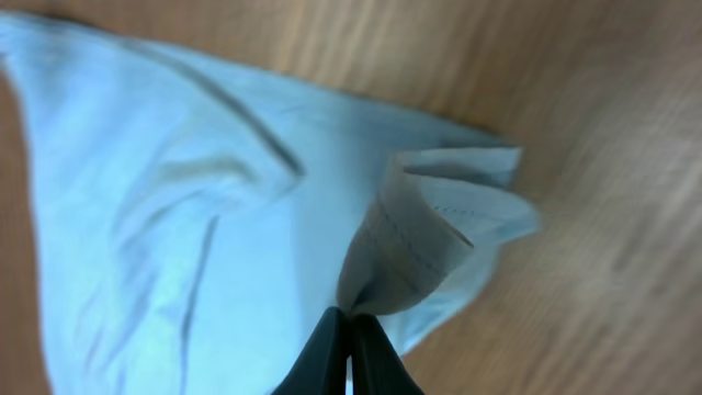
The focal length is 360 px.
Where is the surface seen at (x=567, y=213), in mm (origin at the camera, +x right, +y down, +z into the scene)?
(92, 7, 148)

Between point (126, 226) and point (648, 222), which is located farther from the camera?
point (126, 226)

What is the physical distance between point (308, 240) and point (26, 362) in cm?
28.8

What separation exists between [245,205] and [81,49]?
0.355ft

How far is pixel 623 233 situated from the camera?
0.480 feet

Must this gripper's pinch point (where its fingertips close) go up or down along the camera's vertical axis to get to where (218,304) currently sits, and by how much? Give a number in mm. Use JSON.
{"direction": "down", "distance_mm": 30}

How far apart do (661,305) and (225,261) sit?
21.0 centimetres

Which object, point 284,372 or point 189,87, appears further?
point 284,372

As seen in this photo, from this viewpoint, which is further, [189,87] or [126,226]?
[126,226]

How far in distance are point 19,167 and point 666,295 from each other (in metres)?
0.344

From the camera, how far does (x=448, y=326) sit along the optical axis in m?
0.182

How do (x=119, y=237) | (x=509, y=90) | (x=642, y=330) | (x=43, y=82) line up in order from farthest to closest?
(x=119, y=237)
(x=43, y=82)
(x=642, y=330)
(x=509, y=90)

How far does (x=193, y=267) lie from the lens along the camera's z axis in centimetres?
20.5

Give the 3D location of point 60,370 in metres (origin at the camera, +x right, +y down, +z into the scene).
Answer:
(-0.223, 0.136, 0.274)

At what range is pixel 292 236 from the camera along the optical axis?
0.593ft

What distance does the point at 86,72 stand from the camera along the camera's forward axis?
0.174m

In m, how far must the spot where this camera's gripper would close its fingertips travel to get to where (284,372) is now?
0.151

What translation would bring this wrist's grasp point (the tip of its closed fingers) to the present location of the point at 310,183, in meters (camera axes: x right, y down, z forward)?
(-0.017, -0.041, 0.074)

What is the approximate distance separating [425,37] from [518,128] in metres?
0.051

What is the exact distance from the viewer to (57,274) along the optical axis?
0.235 m

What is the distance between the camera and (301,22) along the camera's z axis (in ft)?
0.476

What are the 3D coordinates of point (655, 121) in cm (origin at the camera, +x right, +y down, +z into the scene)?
(11.3, -2.8, 12.9)

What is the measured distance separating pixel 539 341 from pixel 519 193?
7.9 cm

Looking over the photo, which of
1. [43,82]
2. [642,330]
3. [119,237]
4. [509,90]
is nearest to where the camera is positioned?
[509,90]

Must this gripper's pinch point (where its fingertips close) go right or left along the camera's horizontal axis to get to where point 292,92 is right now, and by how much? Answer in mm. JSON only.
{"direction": "left", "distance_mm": 24}

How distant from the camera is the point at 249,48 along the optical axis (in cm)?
15.4

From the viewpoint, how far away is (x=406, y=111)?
148 millimetres
